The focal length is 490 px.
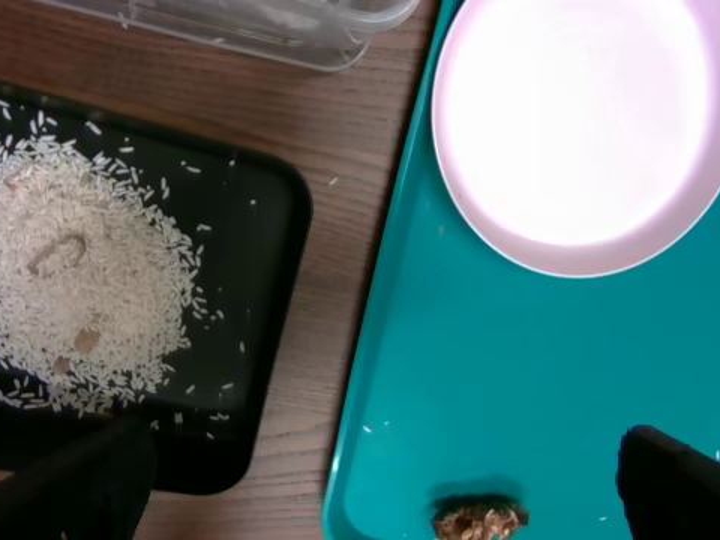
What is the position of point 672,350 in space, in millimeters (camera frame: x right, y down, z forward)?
(217, 56, 322)

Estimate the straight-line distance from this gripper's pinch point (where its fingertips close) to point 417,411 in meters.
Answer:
0.228

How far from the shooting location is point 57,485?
71 millimetres

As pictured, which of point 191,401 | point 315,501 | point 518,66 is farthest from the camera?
point 315,501

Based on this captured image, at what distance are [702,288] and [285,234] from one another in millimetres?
278

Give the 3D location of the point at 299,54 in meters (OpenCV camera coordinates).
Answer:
(-0.032, -0.113, 0.258)

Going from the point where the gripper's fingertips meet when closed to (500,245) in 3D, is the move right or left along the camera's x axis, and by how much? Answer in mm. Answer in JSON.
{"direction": "right", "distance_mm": 76}

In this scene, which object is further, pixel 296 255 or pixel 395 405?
pixel 395 405

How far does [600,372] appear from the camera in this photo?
0.321 metres

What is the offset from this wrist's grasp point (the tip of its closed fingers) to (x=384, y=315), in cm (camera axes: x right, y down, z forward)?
(1.1, -0.6, 19.9)

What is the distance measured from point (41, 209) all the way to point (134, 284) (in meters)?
0.057

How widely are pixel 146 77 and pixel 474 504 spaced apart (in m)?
0.332

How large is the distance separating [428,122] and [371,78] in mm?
39

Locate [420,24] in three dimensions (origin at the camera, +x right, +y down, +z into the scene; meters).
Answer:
(0.033, -0.133, 0.262)

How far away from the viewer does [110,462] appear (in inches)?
3.27

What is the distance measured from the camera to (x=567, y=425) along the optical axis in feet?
1.074

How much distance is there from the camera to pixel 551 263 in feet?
0.937

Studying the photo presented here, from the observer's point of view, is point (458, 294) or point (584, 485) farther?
point (584, 485)

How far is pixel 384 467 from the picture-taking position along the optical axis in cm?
32.0

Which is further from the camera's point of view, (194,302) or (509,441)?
(509,441)

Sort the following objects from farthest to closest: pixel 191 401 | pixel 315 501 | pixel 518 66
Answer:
pixel 315 501 > pixel 191 401 > pixel 518 66

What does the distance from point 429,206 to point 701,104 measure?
175 millimetres

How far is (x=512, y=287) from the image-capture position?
0.300 metres

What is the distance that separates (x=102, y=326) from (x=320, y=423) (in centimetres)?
13.9

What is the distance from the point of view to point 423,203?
0.925ft

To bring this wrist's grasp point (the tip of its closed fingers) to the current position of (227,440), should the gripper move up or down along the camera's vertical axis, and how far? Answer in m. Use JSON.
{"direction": "down", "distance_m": 0.070}

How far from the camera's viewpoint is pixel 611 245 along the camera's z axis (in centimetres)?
29.1
